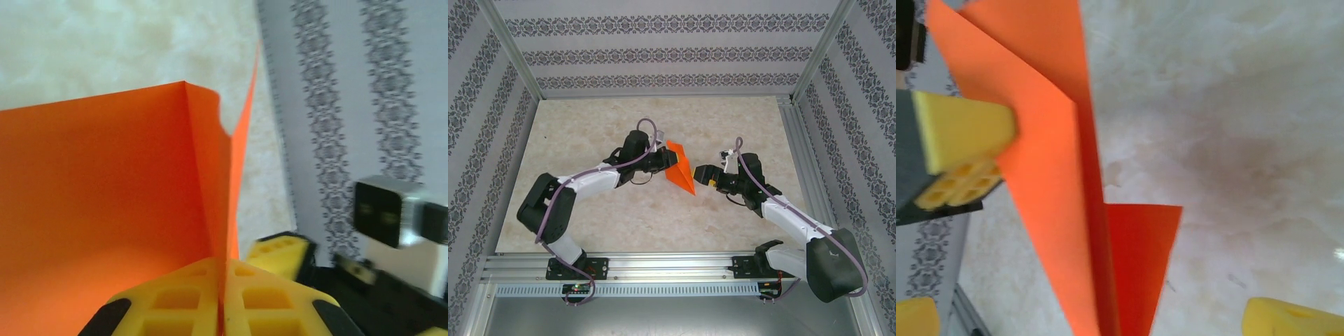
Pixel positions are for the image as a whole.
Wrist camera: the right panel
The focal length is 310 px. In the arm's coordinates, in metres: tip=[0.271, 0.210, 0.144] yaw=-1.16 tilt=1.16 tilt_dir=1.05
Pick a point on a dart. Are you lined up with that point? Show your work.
Dart: pixel (1049, 199)
Spot straight below the gripper: (1288, 313)
Offset right in the image ≈ -0.022 m
Offset up in the image ≈ 0.042 m
Image right, in the arm's axes = (cos(yaw), sin(yaw)) = (cos(-1.16), sin(-1.16)) = (0.399, -0.917)
Image up, in the arm's axes = (-sin(yaw), cos(yaw)) = (0.917, 0.399)
Move = offset right × image right + offset up × image up = -0.022 × (0.399, -0.917) + 0.042 × (0.917, 0.399) = (0.030, 0.037) m
Target = tip + move = (0.271, 0.210) + (0.030, 0.037) = (0.301, 0.247) m
Distance to move = √(0.030² + 0.037²) = 0.048 m
Lined up (within 0.02 m)? 0.048 ≥ 0.02, so no
